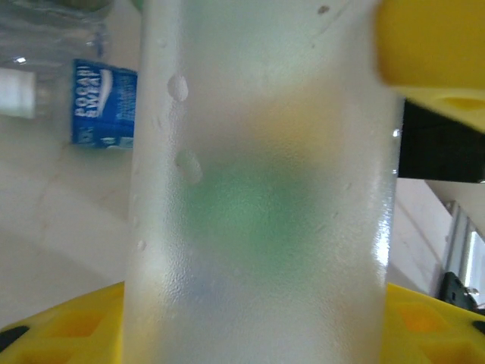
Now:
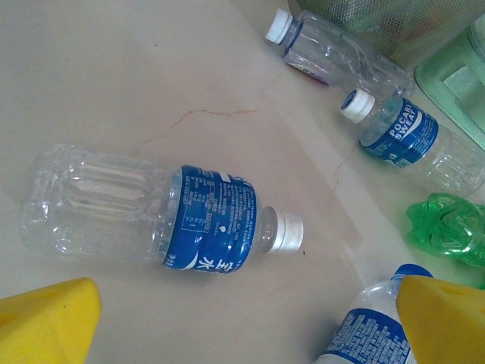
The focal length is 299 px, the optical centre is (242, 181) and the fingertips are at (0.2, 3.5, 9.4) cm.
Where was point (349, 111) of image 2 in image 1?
[2, 108]
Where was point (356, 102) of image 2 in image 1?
[3, 92]
